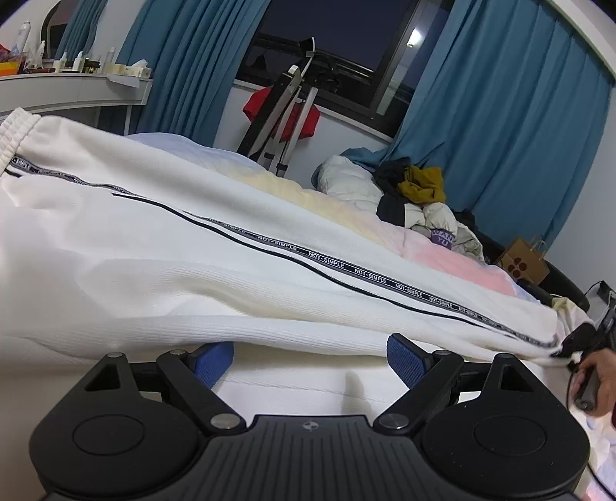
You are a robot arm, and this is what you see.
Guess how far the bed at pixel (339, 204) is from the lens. Roughly 21.7 in.
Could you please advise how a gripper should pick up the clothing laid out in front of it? Pinch a fold of the fabric gently and lift it slowly so that it doesn't snag or stretch.
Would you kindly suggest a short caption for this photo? Gripper reaching over laundry in a bedroom
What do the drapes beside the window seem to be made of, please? They seem to be made of woven fabric.
